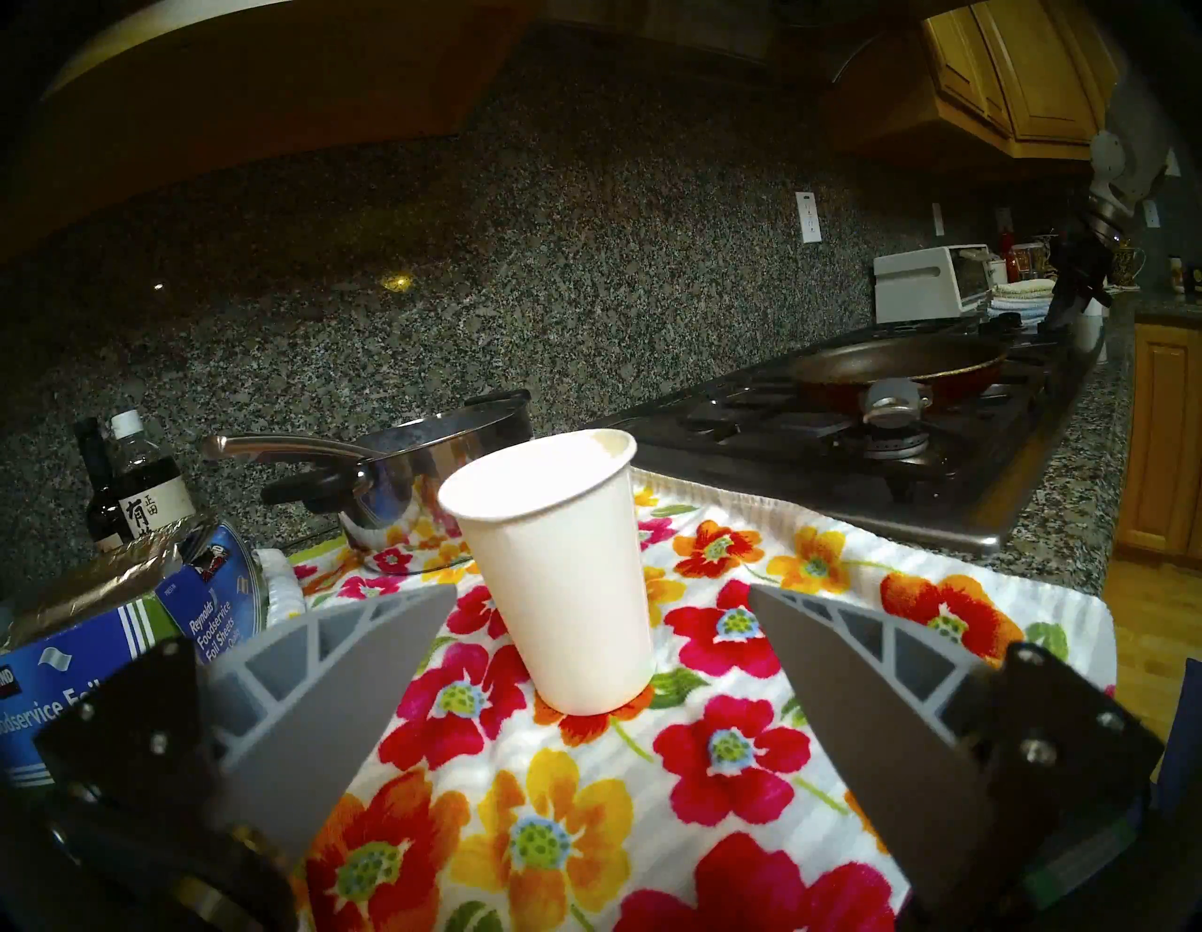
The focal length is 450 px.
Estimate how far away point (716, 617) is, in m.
0.232
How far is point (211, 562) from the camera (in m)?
0.251
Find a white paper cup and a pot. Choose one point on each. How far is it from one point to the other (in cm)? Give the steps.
White paper cup: at (544, 509), depth: about 14.8 cm
Pot: at (381, 480), depth: about 33.2 cm
Difference across the image: about 14.5 cm
Depth difference = 33.2 - 14.8 = 18.4 cm
Total distance = sqrt(difference across the image^2 + depth difference^2) = sqrt(14.5^2 + 18.4^2) = 23.4 cm
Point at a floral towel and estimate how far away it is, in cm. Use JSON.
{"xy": [695, 807], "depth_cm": 13.9}
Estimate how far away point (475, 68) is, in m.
0.432
